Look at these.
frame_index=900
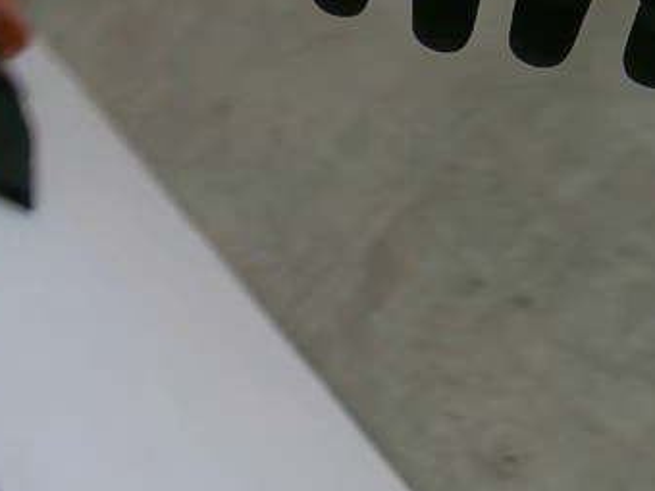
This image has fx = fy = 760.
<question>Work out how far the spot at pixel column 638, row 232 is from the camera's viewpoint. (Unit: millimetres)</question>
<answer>That's 540 mm.</answer>
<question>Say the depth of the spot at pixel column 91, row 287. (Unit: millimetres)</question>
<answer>Approximately 496 mm.</answer>
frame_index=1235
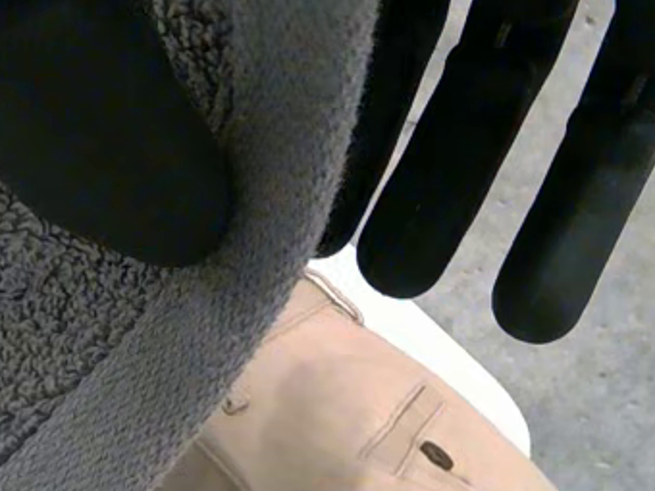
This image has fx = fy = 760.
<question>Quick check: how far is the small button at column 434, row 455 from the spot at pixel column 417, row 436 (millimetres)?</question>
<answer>Straight line: 12 mm.</answer>
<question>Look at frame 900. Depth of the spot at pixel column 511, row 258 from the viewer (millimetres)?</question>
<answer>Maybe 582 mm.</answer>
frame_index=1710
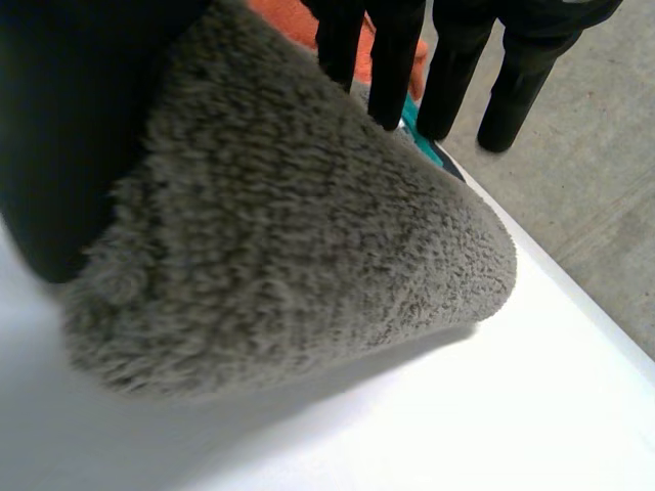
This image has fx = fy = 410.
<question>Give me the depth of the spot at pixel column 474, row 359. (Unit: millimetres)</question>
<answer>Roughly 205 mm from the viewpoint.</answer>
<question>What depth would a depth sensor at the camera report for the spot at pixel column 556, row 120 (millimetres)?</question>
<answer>Estimated at 648 mm.</answer>
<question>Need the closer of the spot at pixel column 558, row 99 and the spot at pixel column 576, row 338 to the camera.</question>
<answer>I'd say the spot at pixel column 576, row 338.</answer>
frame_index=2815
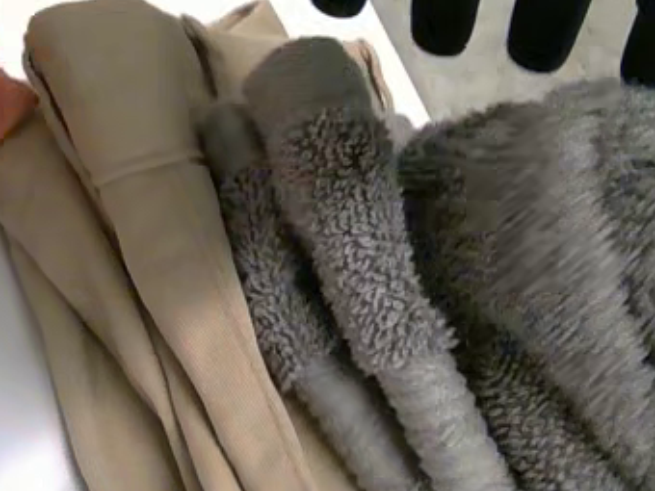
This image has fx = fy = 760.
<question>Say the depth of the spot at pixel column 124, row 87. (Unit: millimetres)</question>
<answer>Approximately 165 mm.</answer>
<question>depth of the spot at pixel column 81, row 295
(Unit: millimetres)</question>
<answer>Roughly 180 mm.</answer>
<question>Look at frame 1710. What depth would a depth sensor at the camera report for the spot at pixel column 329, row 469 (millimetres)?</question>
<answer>I'd estimate 116 mm.</answer>
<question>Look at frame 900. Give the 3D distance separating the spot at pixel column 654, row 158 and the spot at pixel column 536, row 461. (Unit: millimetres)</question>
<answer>230 mm</answer>
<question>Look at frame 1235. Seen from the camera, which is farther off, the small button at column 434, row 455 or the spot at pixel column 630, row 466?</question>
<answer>The spot at pixel column 630, row 466, I'd say.</answer>
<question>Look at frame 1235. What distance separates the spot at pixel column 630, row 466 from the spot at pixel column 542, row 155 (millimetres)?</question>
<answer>roughly 279 mm</answer>
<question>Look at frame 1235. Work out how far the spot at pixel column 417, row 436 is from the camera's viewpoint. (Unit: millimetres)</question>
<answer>Its depth is about 312 mm.</answer>
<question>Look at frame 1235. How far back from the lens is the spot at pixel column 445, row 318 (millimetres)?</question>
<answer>Looks like 648 mm.</answer>
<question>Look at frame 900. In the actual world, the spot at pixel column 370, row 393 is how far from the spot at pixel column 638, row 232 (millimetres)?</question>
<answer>Somewhere around 240 mm.</answer>
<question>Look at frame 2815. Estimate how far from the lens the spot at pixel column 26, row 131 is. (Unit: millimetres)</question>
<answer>181 mm, roughly.</answer>
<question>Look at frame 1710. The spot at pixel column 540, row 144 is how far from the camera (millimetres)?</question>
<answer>Somewhere near 660 mm.</answer>
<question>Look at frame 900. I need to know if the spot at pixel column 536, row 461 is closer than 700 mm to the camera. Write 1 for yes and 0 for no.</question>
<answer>1</answer>
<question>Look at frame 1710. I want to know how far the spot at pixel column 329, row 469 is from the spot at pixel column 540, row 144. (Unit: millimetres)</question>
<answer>I'd say 689 mm.</answer>
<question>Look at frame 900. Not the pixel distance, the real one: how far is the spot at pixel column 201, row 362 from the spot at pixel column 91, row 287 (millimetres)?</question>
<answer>Roughly 89 mm.</answer>
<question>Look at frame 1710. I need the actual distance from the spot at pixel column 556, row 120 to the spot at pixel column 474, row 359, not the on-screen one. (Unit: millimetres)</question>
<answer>~594 mm</answer>
